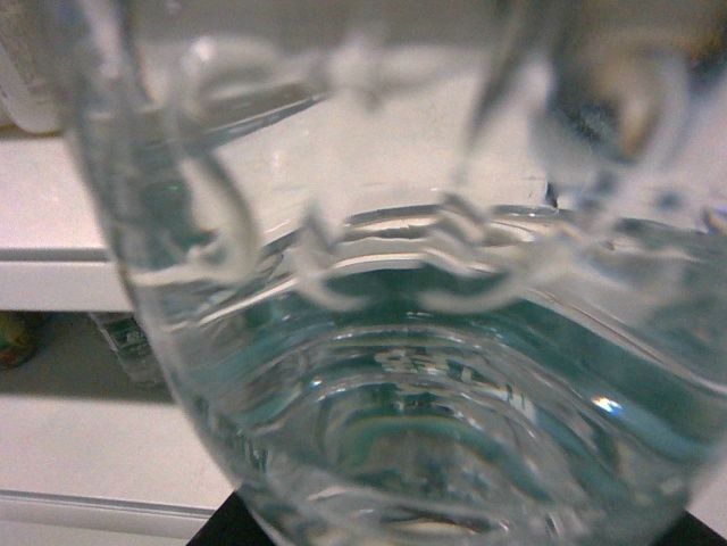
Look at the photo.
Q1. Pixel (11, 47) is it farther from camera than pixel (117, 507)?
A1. no

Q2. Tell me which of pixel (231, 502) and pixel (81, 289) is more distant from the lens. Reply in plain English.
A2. Out of pixel (231, 502) and pixel (81, 289), the one further from the camera is pixel (81, 289).

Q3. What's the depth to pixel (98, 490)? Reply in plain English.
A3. From the look of it, pixel (98, 490) is 0.448 meters from the camera.

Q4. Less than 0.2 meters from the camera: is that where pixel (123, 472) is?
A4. no

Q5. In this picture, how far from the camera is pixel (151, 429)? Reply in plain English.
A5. The z-distance from the camera to pixel (151, 429) is 0.495 meters.

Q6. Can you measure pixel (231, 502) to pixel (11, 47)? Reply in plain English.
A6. Going straight from pixel (231, 502) to pixel (11, 47) covers 0.367 meters.

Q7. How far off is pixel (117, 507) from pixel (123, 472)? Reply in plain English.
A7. A straight line from pixel (123, 472) to pixel (117, 507) would be 0.035 meters long.

